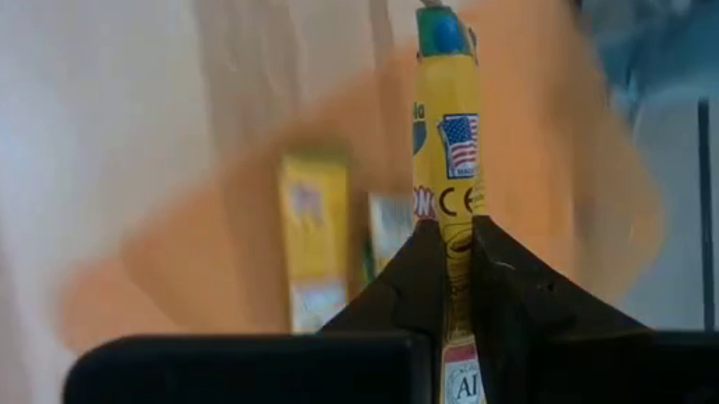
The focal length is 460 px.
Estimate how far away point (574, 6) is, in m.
0.322
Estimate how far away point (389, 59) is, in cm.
26.1
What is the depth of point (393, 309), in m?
0.063
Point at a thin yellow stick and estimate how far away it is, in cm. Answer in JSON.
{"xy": [446, 140], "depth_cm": 9.4}
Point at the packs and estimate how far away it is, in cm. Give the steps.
Location: (315, 236)
Edge pixels: (285, 244), (349, 241)
Apparent span = √((349 − 285)² + (244 − 241)²) = 64 px
Real span ≈ 3.2 cm
Distance = focal length × real span ÷ apparent span = 460 × 3.2 ÷ 64 = 23.0 cm
